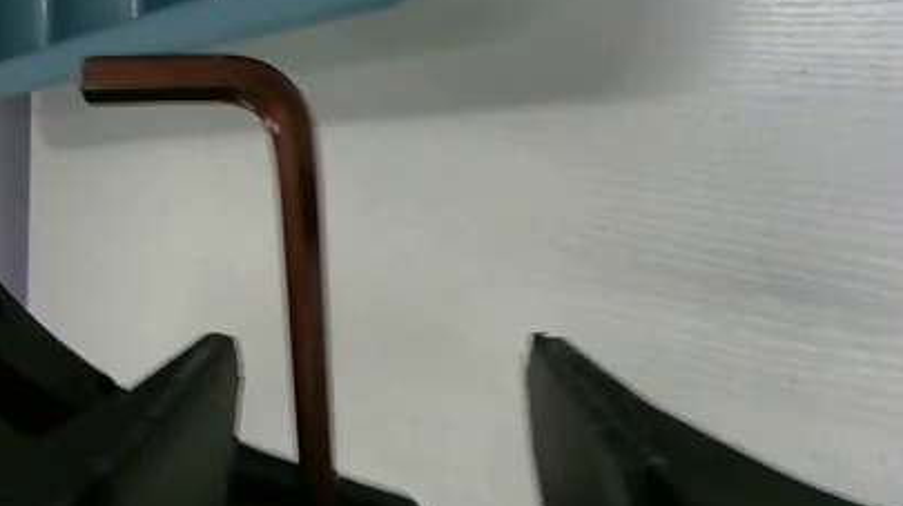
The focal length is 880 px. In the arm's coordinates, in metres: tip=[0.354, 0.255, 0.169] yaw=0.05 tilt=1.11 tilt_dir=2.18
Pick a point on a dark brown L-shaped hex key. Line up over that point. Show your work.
Dark brown L-shaped hex key: at (282, 112)
Where the gripper would land: (793, 298)
Error right in the picture ≈ 0.004 m
Error up in the picture ≈ 0.038 m
Picture right, in the arm's axes = (cos(yaw), sin(yaw)) = (cos(0.05), sin(0.05)) = (0.999, 0.050)
Picture up, in the arm's axes = (-sin(yaw), cos(yaw)) = (-0.050, 0.999)
Move = error right × picture right + error up × picture up = 0.004 × (0.999, 0.050) + 0.038 × (-0.050, 0.999) = (0.002, 0.038) m
Target = tip + move = (0.354, 0.255) + (0.002, 0.038) = (0.356, 0.293) m
Length of the move = √(0.002² + 0.038²) = 0.038 m
Already lined up (within 0.02 m)? 0.038 ≥ 0.02, so no
